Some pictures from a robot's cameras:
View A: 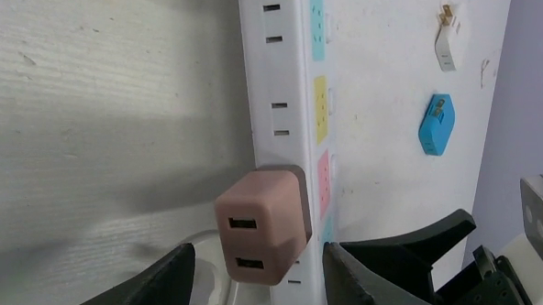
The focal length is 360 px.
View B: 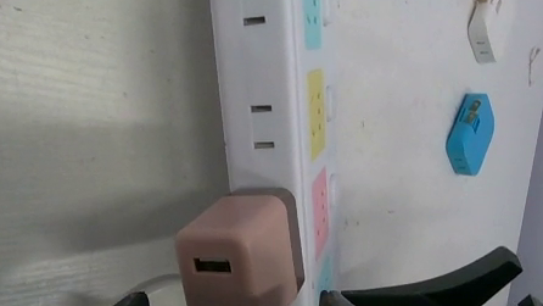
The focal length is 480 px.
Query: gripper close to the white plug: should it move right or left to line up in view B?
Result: right
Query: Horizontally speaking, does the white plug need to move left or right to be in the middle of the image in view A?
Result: left
